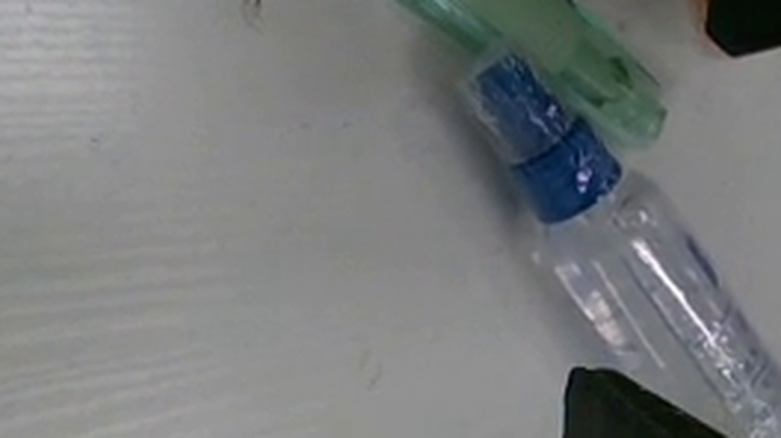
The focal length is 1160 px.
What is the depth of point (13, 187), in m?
0.230
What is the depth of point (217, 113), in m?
0.252
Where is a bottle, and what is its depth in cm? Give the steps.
Location: (619, 250)
Edge pixels: (580, 309), (691, 235)
Size in pixels = √((691 − 580)² + (309 − 235)²) = 133 px
Physical size ≈ 3.1 cm
Depth = focal length × physical size ÷ size in pixels = 1160 × 3.1 ÷ 133 = 27.0 cm
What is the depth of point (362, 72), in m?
0.271
